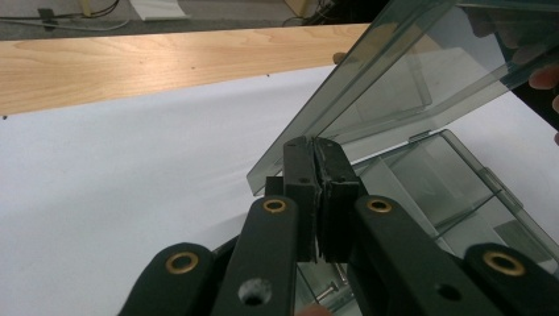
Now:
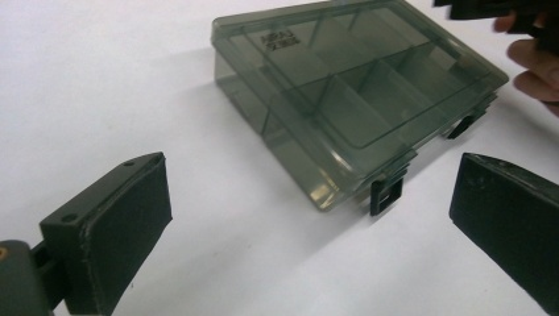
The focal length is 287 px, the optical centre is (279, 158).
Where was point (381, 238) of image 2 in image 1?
out of view
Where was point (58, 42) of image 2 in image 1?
[63, 179]
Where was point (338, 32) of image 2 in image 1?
[386, 186]
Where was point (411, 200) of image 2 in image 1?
out of view
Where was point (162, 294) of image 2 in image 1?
out of view
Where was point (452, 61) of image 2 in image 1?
[505, 217]
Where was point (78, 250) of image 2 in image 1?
on the gripper
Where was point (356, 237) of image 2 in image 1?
out of view
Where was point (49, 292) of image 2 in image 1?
on the gripper
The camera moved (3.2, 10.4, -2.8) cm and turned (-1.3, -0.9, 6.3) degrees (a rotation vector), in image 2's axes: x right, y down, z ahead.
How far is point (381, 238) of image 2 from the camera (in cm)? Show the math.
Match in image 1: out of view, so can't triangulate
Depth by eye ≈ 17.0 cm
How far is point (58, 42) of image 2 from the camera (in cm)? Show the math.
Match in image 1: (63, 179)
Lens distortion: small
With the camera's turn undone = (63, 179) rotated by (1.3, 0.9, -6.3) degrees = (74, 195)
Parallax in y = 195 − 42 = 153 px
Pixels from centre = 195 − 158 = 37 px
Depth = (focal length × move down − pixels from centre × move ahead) ÷ parallax = (287 × 10.4 − 37 × (-2.8)) ÷ 153 = (2984.8 − (-103.6)) ÷ 153 = 3088.4 ÷ 153 = 20.2 cm
